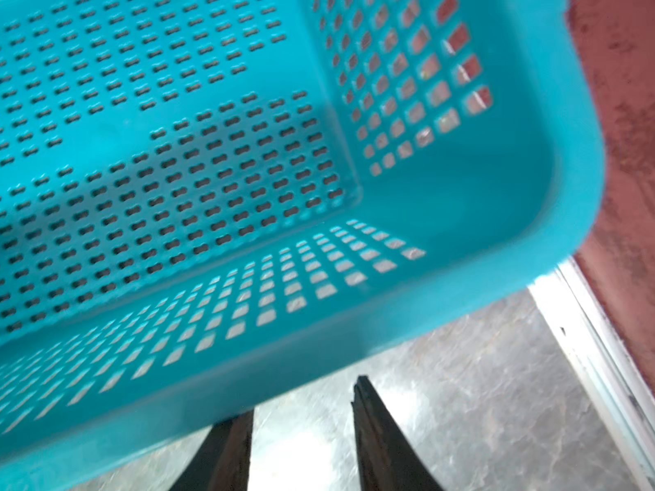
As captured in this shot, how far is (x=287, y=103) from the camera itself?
0.167 meters

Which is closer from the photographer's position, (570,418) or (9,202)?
(9,202)

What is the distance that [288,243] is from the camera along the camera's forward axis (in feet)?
0.512

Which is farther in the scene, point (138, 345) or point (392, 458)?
point (138, 345)

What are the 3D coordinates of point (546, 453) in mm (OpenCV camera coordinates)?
(143, 128, 201)

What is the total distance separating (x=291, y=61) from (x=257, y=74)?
0.022 m

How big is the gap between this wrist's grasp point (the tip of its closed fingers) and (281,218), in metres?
0.097

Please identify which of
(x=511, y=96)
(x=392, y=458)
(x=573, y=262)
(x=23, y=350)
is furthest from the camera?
(x=573, y=262)

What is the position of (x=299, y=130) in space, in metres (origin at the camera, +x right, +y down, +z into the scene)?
(-0.018, -0.067, 0.168)

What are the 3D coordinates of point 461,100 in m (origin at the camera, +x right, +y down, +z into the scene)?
(0.045, -0.047, 0.099)

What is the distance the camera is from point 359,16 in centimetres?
13.7

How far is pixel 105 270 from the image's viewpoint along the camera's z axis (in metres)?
0.154

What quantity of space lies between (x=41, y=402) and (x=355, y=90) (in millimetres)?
180

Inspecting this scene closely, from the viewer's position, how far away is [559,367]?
0.202 m

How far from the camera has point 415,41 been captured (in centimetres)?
11.7

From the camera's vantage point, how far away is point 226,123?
16.3 cm

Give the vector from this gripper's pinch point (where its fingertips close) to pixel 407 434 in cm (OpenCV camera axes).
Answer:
(6.2, 6.7, 9.3)

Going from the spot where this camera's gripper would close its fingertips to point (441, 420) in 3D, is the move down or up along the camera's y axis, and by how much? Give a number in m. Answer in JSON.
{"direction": "down", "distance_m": 0.058}

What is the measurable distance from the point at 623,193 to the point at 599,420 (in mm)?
141

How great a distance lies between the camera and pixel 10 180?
14.5cm

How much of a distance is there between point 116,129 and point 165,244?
72 millimetres

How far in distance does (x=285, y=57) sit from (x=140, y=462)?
0.254 metres

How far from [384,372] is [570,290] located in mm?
191

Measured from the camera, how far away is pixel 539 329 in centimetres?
20.0

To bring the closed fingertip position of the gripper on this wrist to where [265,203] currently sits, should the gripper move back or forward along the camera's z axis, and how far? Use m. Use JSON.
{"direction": "forward", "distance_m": 0.071}

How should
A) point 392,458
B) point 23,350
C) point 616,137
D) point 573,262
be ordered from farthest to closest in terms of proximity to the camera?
point 573,262
point 616,137
point 23,350
point 392,458
